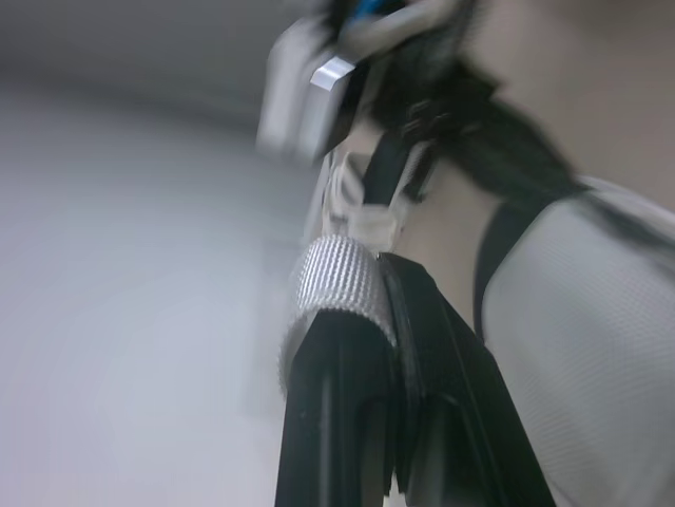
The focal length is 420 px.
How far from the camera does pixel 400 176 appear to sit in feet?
0.656

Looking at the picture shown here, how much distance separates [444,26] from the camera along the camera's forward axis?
154mm

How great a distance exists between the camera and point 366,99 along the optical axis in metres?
0.167

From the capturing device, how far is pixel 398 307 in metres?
0.068

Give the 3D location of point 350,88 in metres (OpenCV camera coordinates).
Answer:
(0.004, -0.059, 0.151)

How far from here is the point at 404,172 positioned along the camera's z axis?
0.198 metres

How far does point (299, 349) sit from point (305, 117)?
0.341ft

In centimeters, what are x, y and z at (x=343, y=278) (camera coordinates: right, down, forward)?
(0.0, 0.4, 7.0)

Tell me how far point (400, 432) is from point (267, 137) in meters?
0.115

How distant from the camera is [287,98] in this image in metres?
0.141

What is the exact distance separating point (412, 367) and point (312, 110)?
0.107 meters

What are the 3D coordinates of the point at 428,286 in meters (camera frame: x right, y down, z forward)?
(0.015, 0.006, 0.072)

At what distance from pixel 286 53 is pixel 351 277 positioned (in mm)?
100

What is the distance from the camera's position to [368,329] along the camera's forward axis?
0.063m

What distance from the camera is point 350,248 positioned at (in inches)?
3.12

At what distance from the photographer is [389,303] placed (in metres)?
0.070
